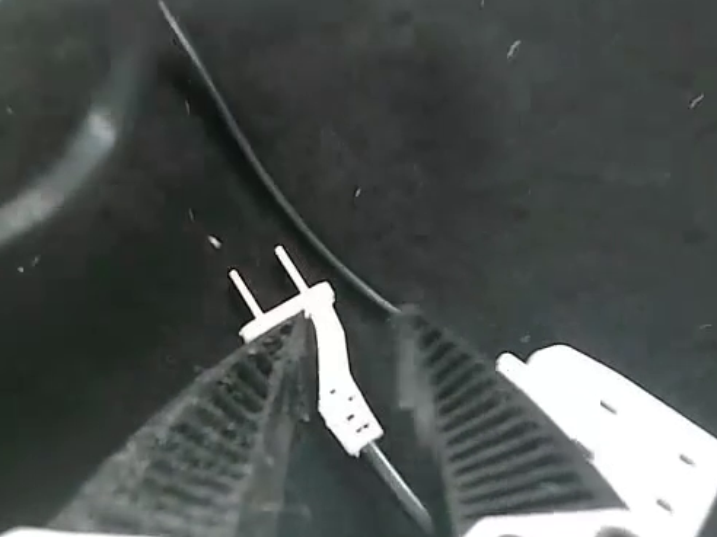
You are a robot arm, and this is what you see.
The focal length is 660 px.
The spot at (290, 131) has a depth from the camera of 18.1 cm.
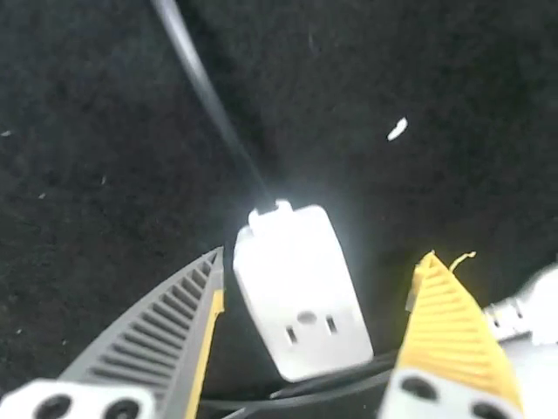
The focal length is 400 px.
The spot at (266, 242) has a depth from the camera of 11.0 cm.
